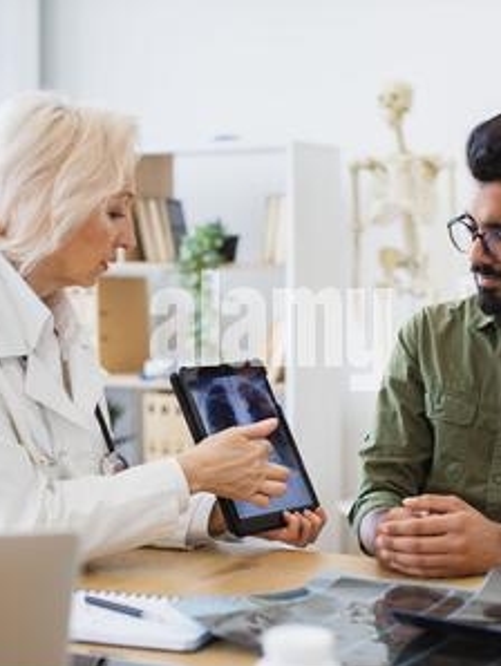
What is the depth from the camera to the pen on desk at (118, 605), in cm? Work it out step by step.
Opposite edges: (84, 597), (144, 615)
True size across the view ≈ 7.7 cm
Apparent size = √((144 − 84)² + (615 − 597)²) = 63 px
Focal length ≈ 1300 px
Distance from the camera = focal length × true size ÷ apparent size = 1300 × 7.7 ÷ 63 = 158.9 cm
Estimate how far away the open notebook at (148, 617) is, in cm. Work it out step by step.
Opposite edges: (69, 622), (210, 635)
True size across the view ≈ 16.7 cm
Apparent size = √((210 − 69)² + (635 − 622)²) = 142 px
Distance from the camera = focal length × true size ÷ apparent size = 1300 × 16.7 ÷ 142 = 152.9 cm
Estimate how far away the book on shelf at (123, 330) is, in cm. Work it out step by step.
Opposite edges: (122, 276), (125, 374)
True size across the view ≈ 35.5 cm
Apparent size = √((125 − 122)² + (374 − 276)²) = 98 px
Distance from the camera = focal length × true size ÷ apparent size = 1300 × 35.5 ÷ 98 = 470.9 cm
